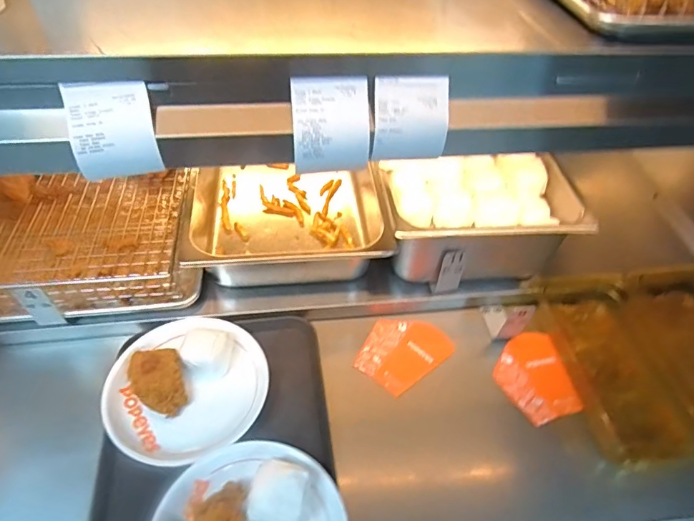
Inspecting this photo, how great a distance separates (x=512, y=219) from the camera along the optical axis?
0.772 meters

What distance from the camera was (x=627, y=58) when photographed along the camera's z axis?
520 millimetres

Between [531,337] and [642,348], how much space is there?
0.180 m

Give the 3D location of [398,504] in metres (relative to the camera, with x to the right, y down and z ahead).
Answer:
(0.103, 0.485, 0.939)

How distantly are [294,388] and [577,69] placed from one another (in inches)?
21.57

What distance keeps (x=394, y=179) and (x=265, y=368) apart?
360 mm

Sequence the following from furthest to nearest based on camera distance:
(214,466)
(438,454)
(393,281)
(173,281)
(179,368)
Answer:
(438,454)
(393,281)
(173,281)
(179,368)
(214,466)

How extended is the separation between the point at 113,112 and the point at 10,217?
53.9 centimetres

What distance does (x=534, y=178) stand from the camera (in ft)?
2.609

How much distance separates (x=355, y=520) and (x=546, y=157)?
2.565 ft

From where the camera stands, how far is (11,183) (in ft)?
2.819

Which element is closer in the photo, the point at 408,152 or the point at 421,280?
the point at 408,152

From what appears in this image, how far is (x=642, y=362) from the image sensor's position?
754 millimetres

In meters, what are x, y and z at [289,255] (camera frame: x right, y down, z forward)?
(-0.088, -0.008, 0.725)

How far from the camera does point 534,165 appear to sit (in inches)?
32.64

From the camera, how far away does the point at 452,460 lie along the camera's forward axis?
0.916 m

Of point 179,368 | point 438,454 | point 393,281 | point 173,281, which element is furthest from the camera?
point 438,454

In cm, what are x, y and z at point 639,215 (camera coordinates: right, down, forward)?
(63.3, -9.7, 102.2)

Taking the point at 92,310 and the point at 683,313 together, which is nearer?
the point at 92,310

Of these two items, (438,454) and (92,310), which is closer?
(92,310)

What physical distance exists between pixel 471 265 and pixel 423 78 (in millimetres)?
347

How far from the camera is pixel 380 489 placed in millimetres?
945

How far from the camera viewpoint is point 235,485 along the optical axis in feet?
1.872
